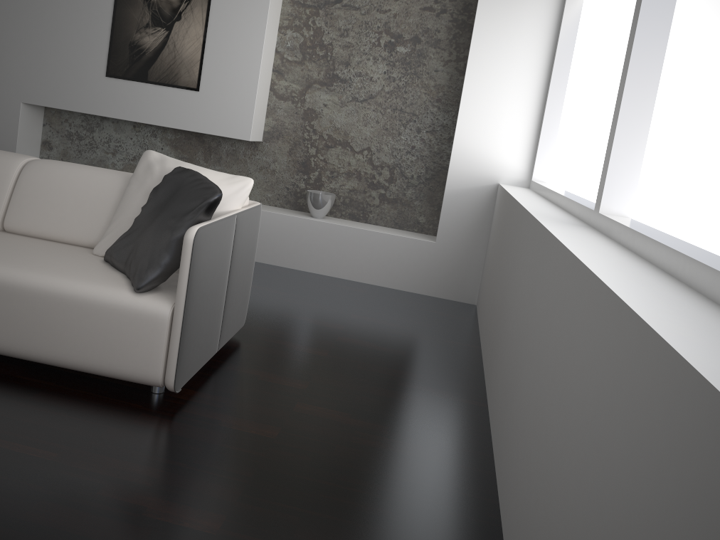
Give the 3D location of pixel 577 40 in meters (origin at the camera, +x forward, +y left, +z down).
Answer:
(4.01, -1.44, -1.52)

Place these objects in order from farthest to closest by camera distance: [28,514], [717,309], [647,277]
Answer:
[28,514], [647,277], [717,309]

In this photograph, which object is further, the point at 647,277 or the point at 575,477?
the point at 647,277

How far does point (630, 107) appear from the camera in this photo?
2.12 meters

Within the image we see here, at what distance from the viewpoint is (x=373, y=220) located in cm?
474

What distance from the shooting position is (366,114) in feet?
15.1

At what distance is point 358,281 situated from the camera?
15.0 feet

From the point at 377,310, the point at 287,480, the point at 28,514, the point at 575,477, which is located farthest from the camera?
the point at 377,310

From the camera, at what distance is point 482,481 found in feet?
7.17

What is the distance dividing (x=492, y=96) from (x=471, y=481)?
110 inches

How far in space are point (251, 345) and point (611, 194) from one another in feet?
5.71

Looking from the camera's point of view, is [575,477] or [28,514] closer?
[575,477]

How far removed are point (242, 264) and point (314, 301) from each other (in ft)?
3.74

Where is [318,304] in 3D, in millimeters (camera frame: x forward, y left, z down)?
(3861, 253, 204)

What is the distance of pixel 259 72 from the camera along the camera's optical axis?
4375 millimetres

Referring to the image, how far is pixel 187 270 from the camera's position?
2.19 metres

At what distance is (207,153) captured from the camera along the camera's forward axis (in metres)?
4.84

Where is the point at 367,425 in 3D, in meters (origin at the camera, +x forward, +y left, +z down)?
(2.44, -0.03, 0.58)

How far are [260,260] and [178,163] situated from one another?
6.33 ft

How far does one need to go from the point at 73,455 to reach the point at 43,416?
0.87 ft

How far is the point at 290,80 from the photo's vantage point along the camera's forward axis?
4629 mm

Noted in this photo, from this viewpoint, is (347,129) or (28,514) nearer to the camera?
(28,514)

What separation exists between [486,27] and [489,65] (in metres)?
0.25
